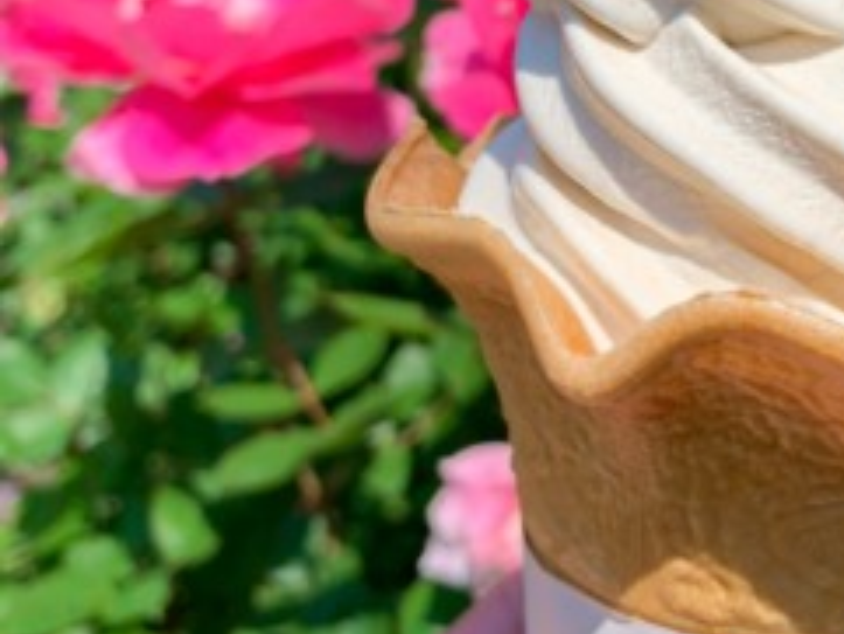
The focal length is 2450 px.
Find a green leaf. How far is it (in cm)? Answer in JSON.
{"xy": [260, 464], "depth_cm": 72.5}
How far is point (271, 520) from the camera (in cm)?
79.3
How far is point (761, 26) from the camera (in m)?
0.61
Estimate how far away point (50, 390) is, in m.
0.79
